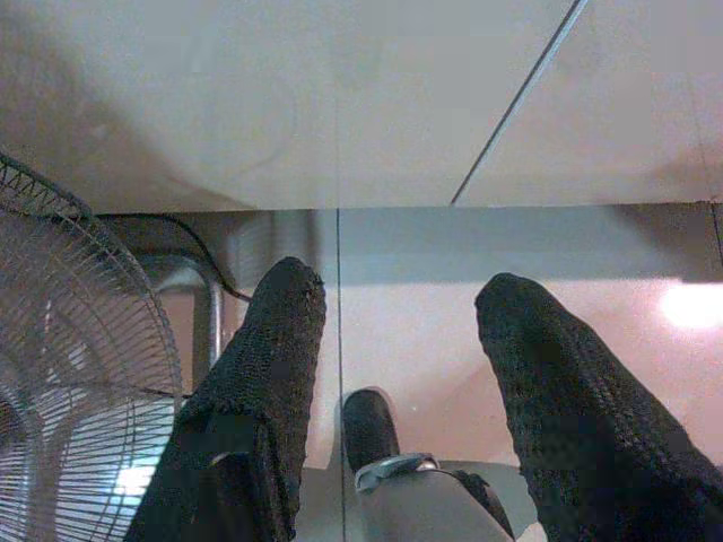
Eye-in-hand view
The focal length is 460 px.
Of the spot at column 376, row 136 and the spot at column 340, row 258, the shallower in depth is the spot at column 376, row 136.
The depth of the spot at column 246, row 112 is 32.1 cm.
The estimated depth of the spot at column 573, row 505 from the camera is 6.5 cm.
The spot at column 411, row 42 has a depth from the camera of 25.5 cm.
For the spot at column 577, row 429 versus the spot at column 358, row 339, closer to the camera is the spot at column 577, row 429.
Measured point to point, the spot at column 411, row 42 and the spot at column 573, row 505 are 25.0 cm apart.
